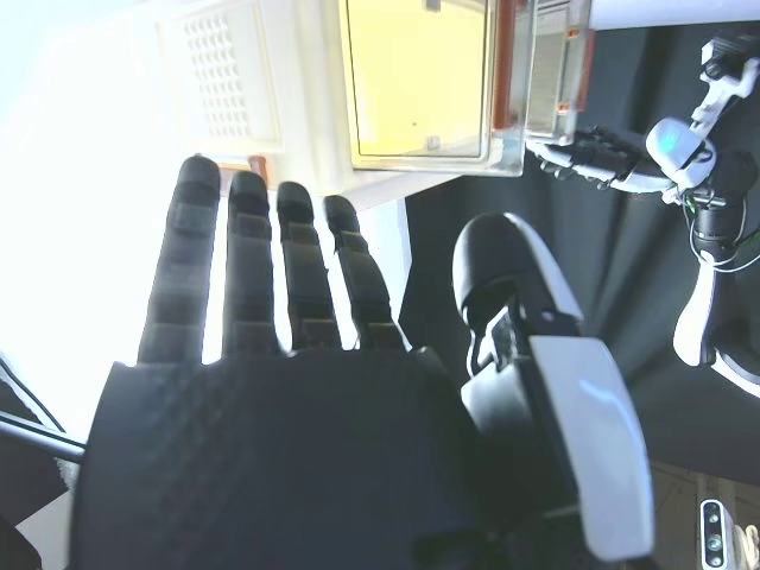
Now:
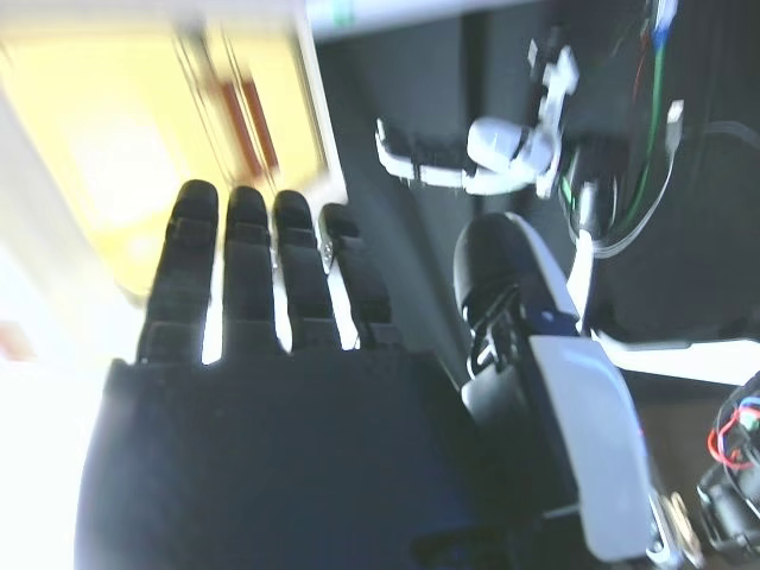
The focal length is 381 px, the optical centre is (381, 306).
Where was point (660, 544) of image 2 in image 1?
[720, 560]
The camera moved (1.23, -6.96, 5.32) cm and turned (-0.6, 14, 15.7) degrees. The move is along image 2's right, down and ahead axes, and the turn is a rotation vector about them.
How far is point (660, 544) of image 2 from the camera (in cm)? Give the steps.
Same point in image 1: (720, 560)
Lens distortion: too large to triangulate
Depth ≈ 31.0 cm
